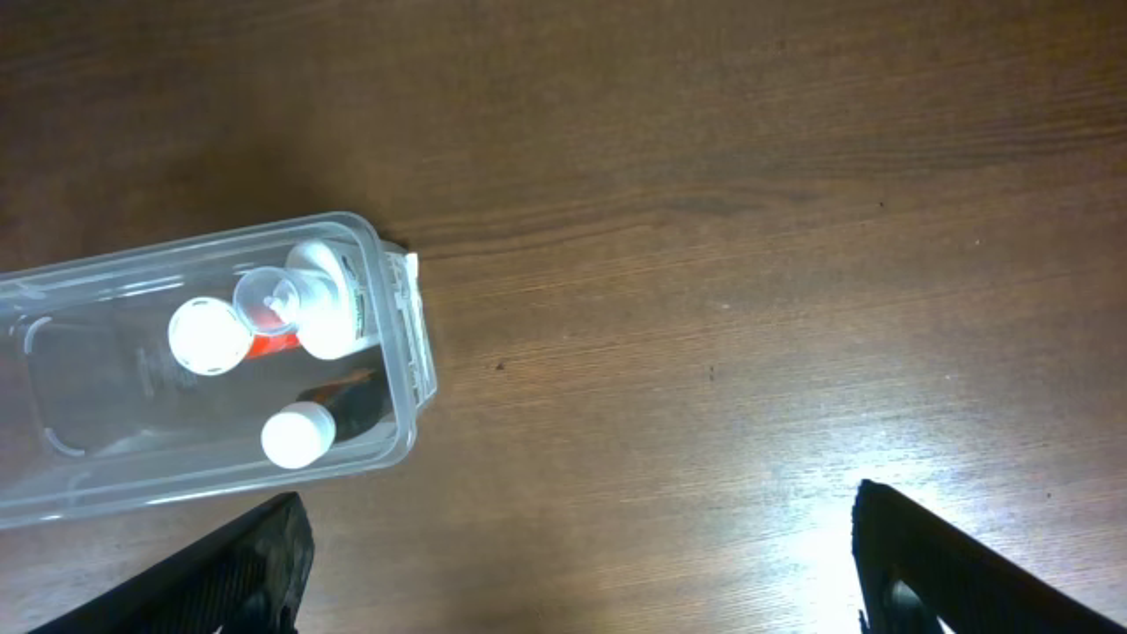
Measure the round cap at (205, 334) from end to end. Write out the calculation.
Physical span ~ 3.4 cm
Endpoints: (179, 308), (235, 364)
Span in pixels = sqrt((235 - 179)**2 + (364 - 308)**2) = 79 px
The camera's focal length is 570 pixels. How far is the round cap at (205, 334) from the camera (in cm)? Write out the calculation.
Distance from the camera = focal length * physical span / span in pixels = 570 * 3.4 / 79 = 24.5 cm
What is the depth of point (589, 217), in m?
0.38
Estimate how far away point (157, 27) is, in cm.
38.5
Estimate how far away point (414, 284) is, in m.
0.36
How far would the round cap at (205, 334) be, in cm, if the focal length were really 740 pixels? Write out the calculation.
Distance from the camera = focal length * physical span / span in pixels = 740 * 3.4 / 79 = 31.8 cm
